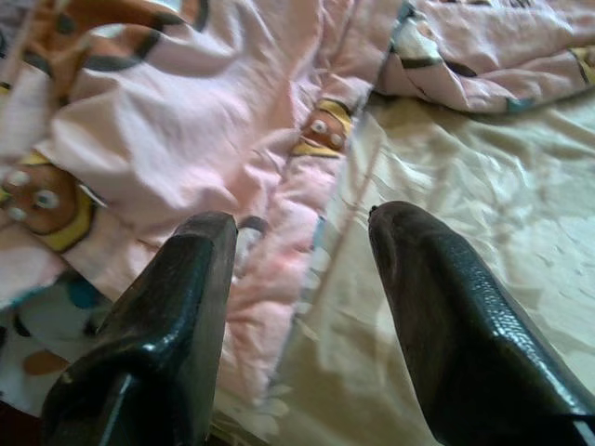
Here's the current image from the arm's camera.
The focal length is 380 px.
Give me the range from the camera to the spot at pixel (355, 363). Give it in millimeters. 238
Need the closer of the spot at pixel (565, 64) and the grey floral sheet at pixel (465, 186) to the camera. grey floral sheet at pixel (465, 186)
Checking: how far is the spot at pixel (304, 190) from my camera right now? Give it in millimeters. 294
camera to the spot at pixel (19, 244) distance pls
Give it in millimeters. 231
